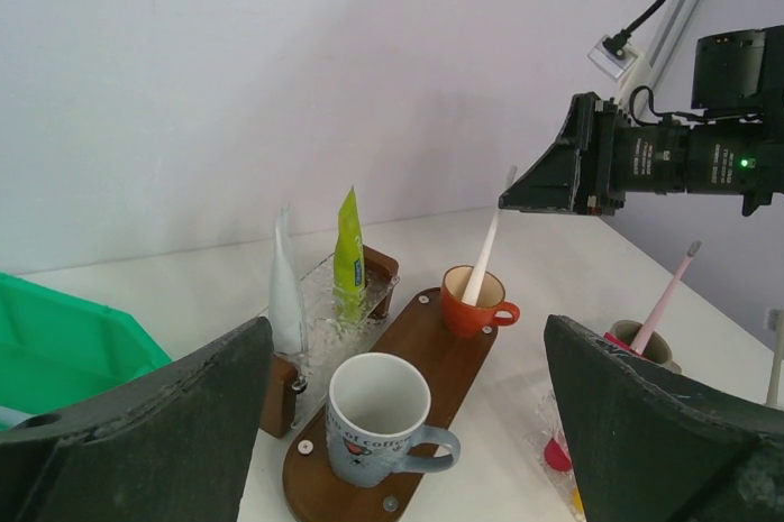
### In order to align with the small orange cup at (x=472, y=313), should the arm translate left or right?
Right.

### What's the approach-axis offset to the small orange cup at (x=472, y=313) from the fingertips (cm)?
18.5 cm.

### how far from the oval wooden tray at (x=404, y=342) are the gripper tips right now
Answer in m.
0.340 m.

